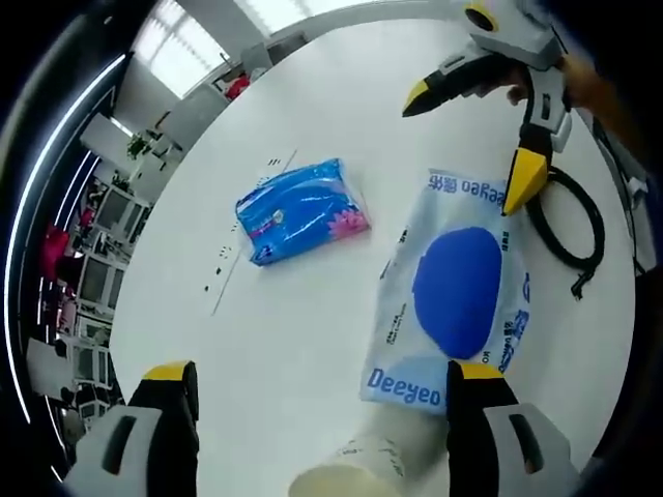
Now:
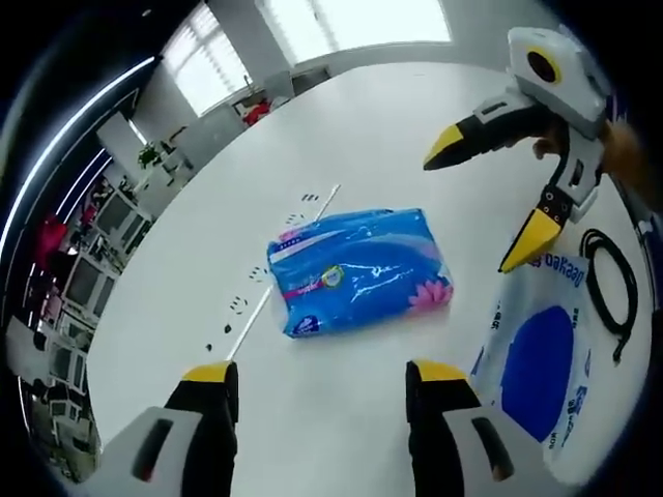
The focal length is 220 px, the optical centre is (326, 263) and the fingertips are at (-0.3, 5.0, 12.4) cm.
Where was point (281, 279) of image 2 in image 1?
[246, 224]
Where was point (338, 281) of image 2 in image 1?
[281, 219]
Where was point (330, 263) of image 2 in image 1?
[277, 207]
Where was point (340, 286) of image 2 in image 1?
[284, 222]
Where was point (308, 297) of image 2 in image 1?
[265, 234]
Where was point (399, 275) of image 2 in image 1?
[325, 210]
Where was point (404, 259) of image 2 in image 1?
[325, 197]
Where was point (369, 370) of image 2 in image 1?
[312, 282]
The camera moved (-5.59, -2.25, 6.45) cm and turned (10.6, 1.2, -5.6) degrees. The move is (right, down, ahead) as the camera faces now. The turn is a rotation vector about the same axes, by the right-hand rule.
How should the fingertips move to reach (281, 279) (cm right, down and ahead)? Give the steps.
Match in image 1: (246, 224)
Lens distortion: too large to triangulate
Depth by eye ≈ 16.8 cm
Right of the camera = (x - centre x) · depth / focal length = (281 - 326) · 16.8 / 220 = -3.4 cm
Down from the camera = (y - centre y) · depth / focal length = (279 - 263) · 16.8 / 220 = 1.2 cm
From the fingertips = (right, down, depth) - fingertips = (-3.4, 1.2, 16.8) - (-0.3, 5.0, 12.4) = (-3.1, -3.8, 4.4) cm
Would closing now pinch that exact spot? no
